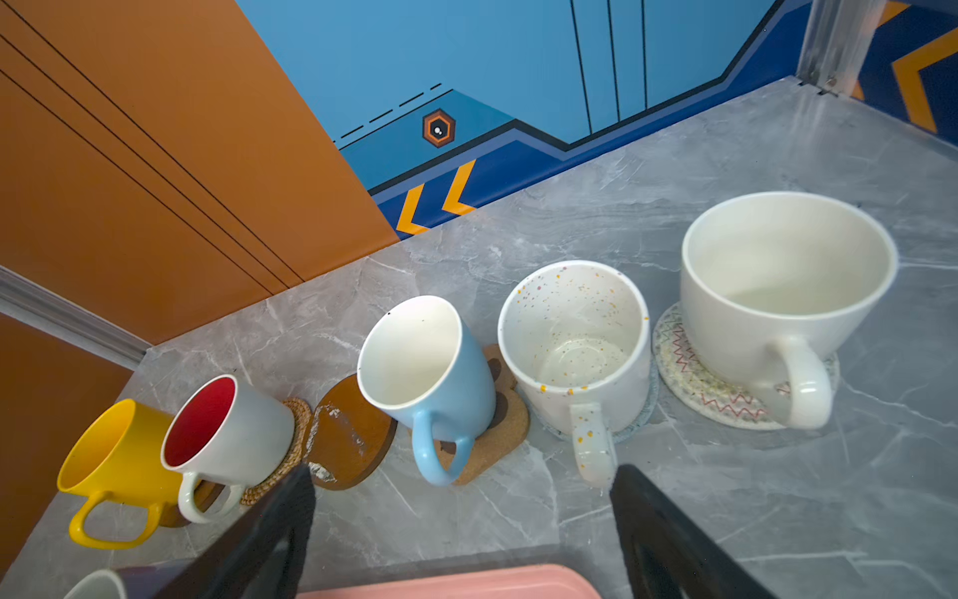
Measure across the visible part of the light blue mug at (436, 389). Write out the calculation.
Real size ≈ 11.6 cm
Opposite edges: (382, 317), (474, 440)
Apparent size = √((474 - 382)² + (440 - 317)²) = 154 px
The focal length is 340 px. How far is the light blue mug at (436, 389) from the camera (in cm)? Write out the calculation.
Distance = focal length · real size / apparent size = 340 · 11.6 / 154 = 25.6 cm
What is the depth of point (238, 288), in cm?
61.3
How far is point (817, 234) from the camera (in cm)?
18.7
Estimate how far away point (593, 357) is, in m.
0.28
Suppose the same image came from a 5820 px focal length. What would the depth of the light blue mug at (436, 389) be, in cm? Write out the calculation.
Distance = focal length · real size / apparent size = 5820 · 11.6 / 154 = 438.4 cm
